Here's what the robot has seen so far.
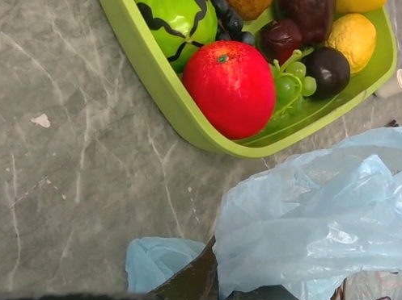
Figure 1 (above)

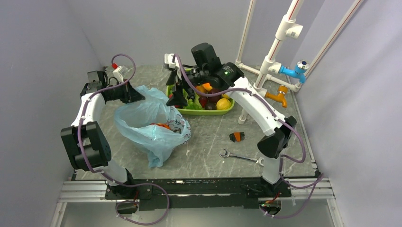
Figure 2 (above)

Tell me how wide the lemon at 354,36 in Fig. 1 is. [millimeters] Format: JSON {"estimate_mm": 65}
